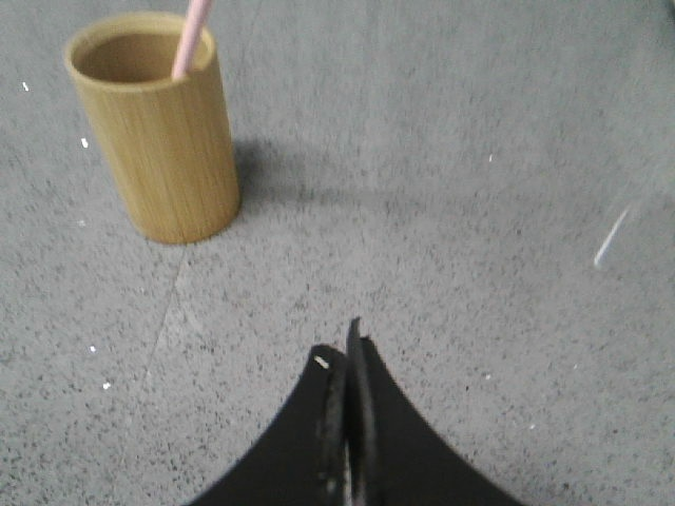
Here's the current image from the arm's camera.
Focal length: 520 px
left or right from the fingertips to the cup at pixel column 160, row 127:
left
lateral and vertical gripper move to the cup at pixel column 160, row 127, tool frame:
101 mm to the left, 28 mm up
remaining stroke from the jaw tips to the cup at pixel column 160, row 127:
194 mm
